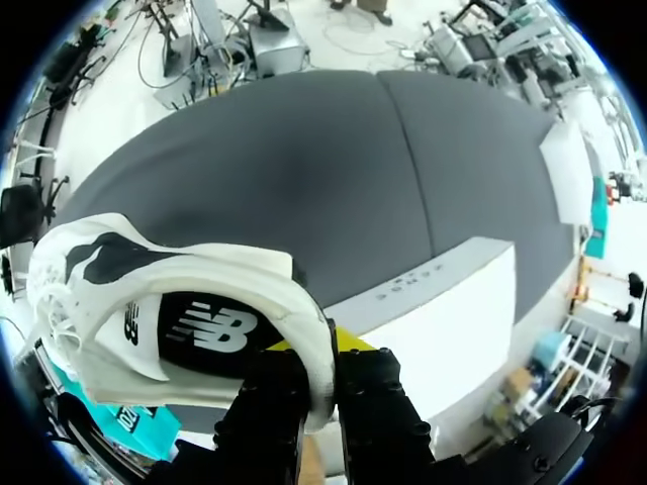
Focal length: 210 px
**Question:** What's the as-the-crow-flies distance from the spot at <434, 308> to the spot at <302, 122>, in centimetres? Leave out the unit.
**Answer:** 33.1

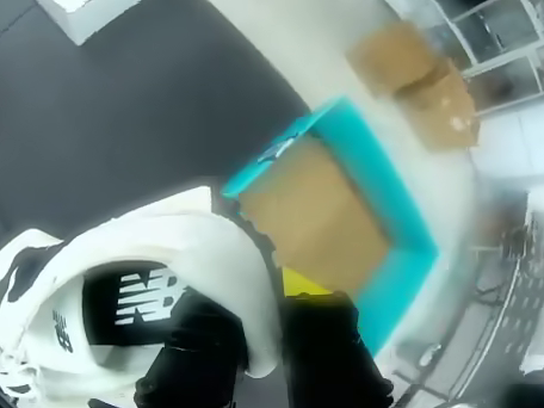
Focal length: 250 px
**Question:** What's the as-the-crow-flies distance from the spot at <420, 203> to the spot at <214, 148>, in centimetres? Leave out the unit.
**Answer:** 191.4

